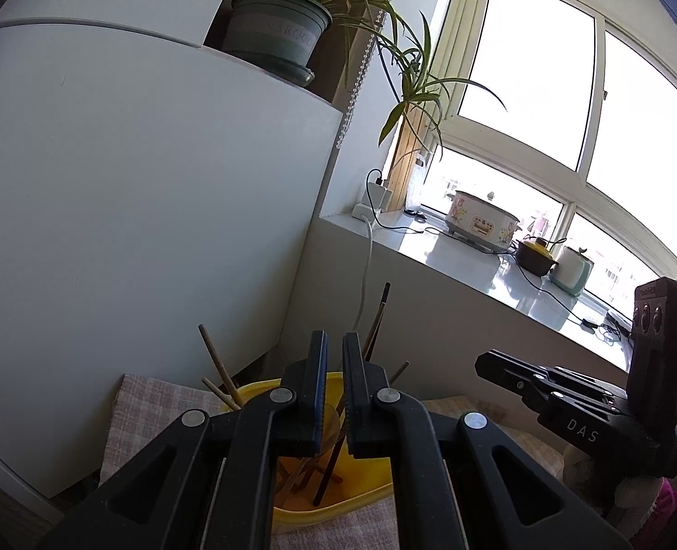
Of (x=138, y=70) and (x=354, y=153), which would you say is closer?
(x=138, y=70)

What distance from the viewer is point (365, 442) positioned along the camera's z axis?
66 millimetres

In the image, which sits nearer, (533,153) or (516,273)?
(516,273)

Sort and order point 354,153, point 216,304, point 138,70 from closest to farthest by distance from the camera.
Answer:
point 138,70 < point 216,304 < point 354,153

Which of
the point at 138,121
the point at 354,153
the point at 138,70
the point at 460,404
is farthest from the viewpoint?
the point at 354,153

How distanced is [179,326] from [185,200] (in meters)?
0.170

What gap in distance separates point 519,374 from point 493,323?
31.9 cm

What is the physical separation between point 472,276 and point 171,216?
50.1 centimetres

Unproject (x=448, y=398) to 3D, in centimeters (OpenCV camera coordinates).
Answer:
(20.0, 22.5, 44.9)

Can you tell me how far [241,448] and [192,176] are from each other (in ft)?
0.877

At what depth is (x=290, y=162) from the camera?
1.255 ft

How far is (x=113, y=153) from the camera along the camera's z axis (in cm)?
15.6

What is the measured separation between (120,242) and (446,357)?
0.518m

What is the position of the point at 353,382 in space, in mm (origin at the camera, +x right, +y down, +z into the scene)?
(5, 34, 86)

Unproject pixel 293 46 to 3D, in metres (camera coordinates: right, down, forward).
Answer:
(-0.056, -0.289, 0.267)

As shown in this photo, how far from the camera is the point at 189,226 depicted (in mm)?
275

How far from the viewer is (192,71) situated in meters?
0.177

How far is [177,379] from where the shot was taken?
353 millimetres

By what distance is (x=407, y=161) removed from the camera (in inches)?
33.44

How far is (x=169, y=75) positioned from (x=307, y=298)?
1.565 ft

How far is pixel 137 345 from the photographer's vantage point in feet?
0.865

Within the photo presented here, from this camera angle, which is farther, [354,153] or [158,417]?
[354,153]

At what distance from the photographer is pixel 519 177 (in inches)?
37.03
